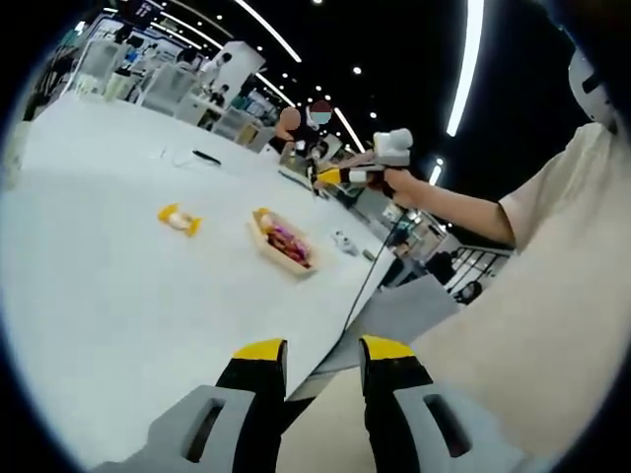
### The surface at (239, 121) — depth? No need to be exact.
It's 2.7m away.

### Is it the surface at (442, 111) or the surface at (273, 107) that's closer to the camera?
It looks like the surface at (442, 111) is nearer.

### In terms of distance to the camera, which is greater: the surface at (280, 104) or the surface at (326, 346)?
The surface at (280, 104), by depth.

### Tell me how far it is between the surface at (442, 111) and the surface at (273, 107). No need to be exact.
4.1m

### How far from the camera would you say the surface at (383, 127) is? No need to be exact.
4.3m or so.

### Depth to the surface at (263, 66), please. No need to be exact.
Its depth is about 4.1m.

